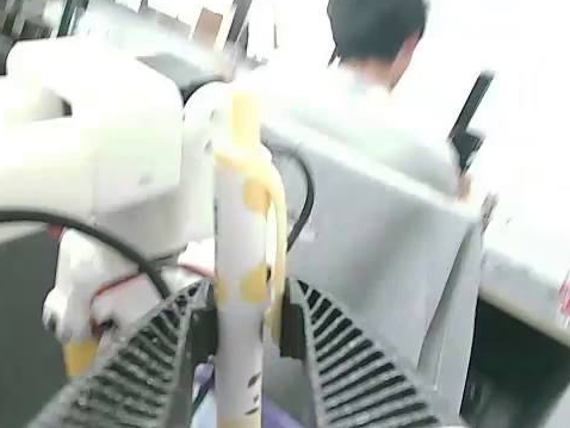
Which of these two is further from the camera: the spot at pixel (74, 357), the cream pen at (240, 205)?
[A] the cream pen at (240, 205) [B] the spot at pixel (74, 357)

[B]

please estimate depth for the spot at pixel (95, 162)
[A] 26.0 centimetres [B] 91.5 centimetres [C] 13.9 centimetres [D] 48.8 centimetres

[C]

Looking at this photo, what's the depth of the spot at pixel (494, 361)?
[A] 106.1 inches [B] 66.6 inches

[B]

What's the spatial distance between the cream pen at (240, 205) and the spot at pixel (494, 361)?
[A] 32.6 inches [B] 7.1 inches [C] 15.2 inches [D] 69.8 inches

[D]

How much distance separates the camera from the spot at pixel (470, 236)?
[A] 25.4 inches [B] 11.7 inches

[A]

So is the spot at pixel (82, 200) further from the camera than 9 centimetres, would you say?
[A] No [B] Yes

[B]

